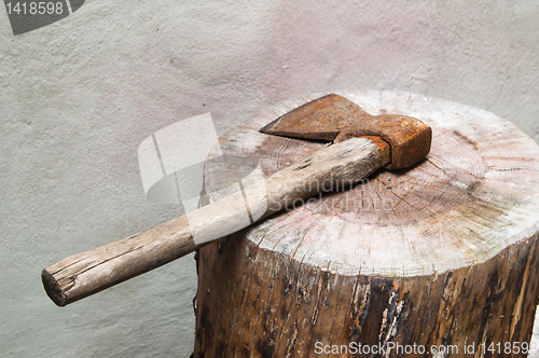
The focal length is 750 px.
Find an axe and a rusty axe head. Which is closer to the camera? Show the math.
Axe: pixel (264, 194), depth ≈ 60.8 cm
Rusty axe head: pixel (355, 124), depth ≈ 70.4 cm
Compare the depths: 60.8 < 70.4
Closer to the camera: axe
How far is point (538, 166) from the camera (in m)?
0.668
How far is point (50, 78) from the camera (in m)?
0.764
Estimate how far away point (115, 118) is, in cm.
81.2
